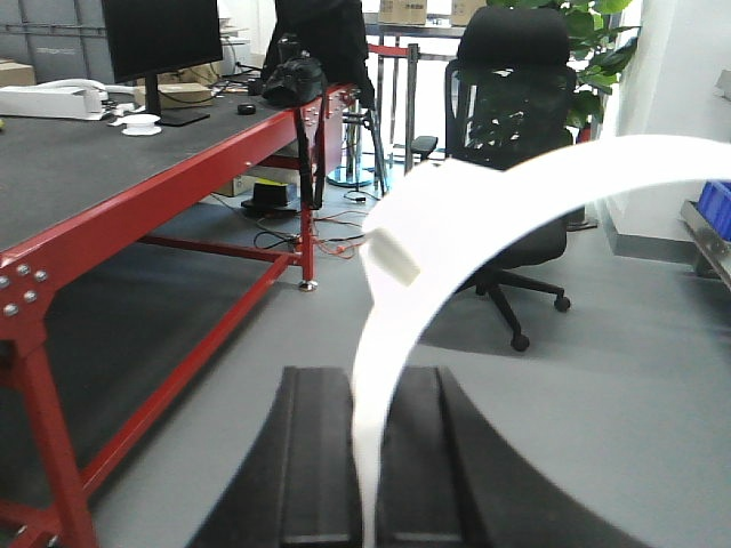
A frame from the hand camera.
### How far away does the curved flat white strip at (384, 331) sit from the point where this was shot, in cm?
I'd estimate 8.8 cm.

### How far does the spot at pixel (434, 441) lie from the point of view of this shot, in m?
0.088 m.

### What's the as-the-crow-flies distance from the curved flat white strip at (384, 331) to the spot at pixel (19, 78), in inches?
About 88.6 in apart.

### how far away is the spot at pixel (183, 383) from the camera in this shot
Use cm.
Its depth is about 158.1 cm.

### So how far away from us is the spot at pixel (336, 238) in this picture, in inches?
Close to 104.3 in.

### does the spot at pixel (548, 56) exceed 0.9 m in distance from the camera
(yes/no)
Yes.

